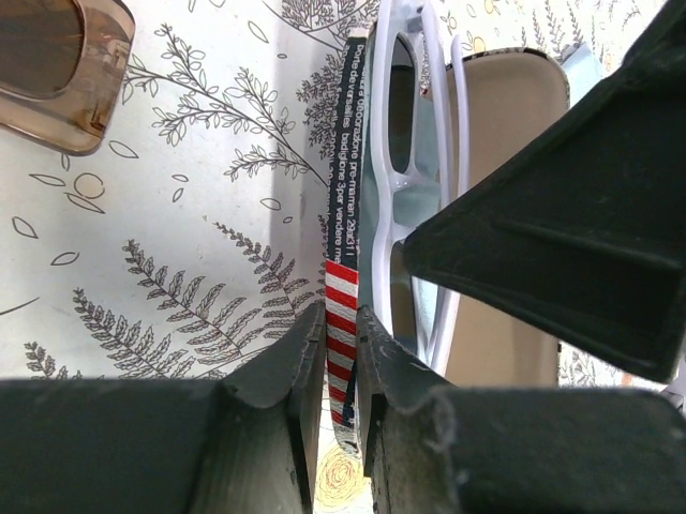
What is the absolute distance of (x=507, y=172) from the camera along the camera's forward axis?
11.1cm

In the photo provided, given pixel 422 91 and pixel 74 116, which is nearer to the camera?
pixel 74 116

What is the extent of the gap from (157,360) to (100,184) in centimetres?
5.7

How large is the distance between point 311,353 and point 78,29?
9.3cm

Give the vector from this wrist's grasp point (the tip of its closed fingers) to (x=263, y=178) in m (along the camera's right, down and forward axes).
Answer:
(-0.028, -0.049, 0.002)

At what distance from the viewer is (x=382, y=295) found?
140 mm

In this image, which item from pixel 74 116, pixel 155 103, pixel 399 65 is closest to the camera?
pixel 74 116

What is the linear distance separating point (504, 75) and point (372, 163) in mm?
75

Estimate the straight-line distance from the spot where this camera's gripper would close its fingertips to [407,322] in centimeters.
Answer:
2.5

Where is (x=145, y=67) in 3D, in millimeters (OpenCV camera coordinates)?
(-59, -57, 123)

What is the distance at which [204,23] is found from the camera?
0.132 m

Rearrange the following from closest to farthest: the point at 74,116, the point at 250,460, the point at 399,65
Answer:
the point at 250,460, the point at 74,116, the point at 399,65

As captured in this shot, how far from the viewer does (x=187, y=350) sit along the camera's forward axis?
140 mm

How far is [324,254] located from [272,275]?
2.5 centimetres

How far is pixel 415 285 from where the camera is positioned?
149mm

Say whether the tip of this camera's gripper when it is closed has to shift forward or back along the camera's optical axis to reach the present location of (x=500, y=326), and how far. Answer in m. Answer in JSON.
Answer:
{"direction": "forward", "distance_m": 0.020}

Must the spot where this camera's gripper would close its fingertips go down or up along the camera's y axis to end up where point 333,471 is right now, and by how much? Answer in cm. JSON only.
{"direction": "down", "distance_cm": 7.7}

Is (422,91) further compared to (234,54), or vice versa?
(422,91)

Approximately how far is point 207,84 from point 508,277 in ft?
0.363

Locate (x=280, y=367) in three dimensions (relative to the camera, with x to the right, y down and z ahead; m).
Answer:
(-0.013, 0.022, 0.087)

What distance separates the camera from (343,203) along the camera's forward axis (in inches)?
5.28

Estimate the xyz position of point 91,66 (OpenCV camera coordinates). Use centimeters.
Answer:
(-5.9, -4.5, 9.7)

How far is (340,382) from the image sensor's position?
0.139m

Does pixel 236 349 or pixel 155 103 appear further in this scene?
pixel 236 349

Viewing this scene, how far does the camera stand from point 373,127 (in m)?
0.134

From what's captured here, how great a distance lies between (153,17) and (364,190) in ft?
0.267

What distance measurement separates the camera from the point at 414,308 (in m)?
0.153
